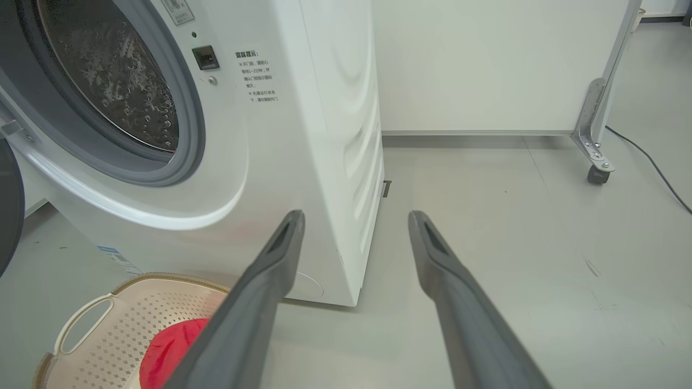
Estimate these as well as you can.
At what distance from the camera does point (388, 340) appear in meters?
That's 0.504 meters.

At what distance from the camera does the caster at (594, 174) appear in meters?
That's 0.710 meters.

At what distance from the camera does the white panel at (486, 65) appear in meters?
That's 0.752 meters.

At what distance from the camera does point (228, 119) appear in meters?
That's 0.313 meters.

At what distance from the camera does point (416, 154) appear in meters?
That's 0.990 meters.

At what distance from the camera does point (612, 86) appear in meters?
That's 0.709 meters.

